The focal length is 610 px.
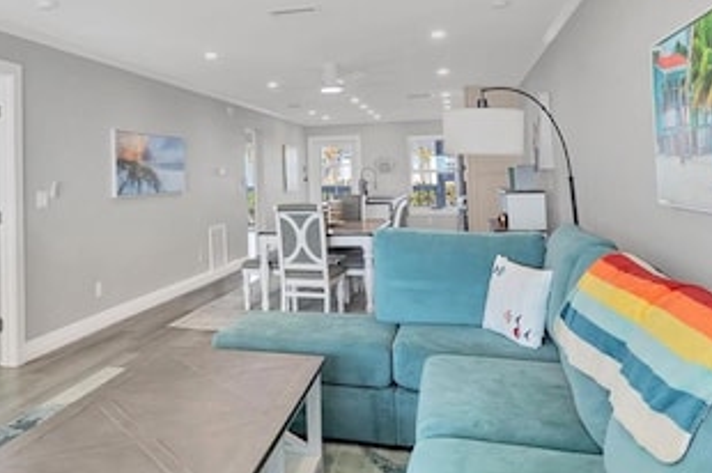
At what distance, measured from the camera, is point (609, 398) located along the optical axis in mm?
1946

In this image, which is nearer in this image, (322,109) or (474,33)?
(474,33)

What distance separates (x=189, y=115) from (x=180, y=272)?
1.83m

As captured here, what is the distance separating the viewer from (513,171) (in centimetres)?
592

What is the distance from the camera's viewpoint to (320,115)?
10.8 meters

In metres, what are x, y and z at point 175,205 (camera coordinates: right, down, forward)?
(-2.03, -0.34, 6.50)

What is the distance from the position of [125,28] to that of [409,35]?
7.37 ft

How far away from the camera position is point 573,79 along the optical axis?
4541 mm

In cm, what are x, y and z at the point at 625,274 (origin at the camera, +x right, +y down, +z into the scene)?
(81, 11, 222)

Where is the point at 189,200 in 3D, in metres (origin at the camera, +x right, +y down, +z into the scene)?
(-1.97, -0.42, 6.87)

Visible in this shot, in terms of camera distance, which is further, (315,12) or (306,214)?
(306,214)

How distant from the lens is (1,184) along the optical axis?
12.5 feet

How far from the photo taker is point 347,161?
12.7 m

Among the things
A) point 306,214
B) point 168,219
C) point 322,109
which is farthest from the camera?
point 322,109

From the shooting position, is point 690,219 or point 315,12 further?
point 315,12

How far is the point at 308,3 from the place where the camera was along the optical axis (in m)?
3.82

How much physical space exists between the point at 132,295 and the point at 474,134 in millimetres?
3377

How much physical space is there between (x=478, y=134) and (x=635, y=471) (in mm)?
2963

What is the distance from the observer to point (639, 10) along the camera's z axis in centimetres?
301

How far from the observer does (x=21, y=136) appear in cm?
386

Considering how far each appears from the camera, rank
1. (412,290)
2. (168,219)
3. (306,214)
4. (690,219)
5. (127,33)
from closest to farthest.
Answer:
(690,219) → (412,290) → (127,33) → (306,214) → (168,219)

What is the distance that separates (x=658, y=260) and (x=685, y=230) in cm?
37

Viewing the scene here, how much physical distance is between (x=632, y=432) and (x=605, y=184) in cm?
241
